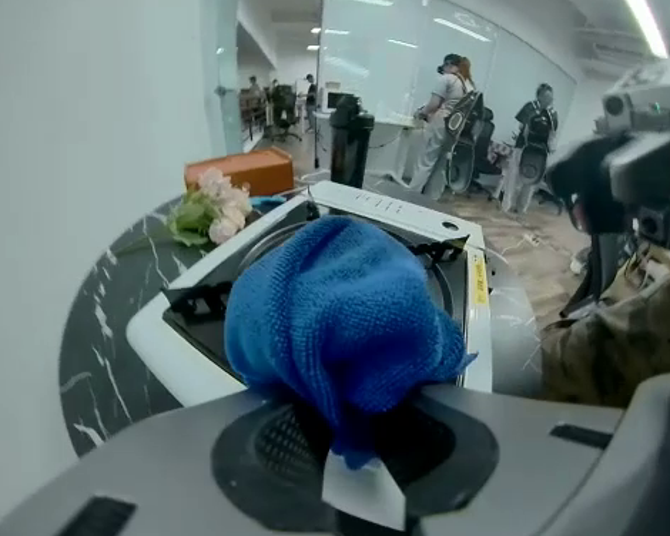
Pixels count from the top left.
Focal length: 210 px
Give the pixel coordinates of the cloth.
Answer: 341,315
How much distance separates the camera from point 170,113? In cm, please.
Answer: Around 93.5 centimetres.
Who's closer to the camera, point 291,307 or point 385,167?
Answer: Point 291,307.
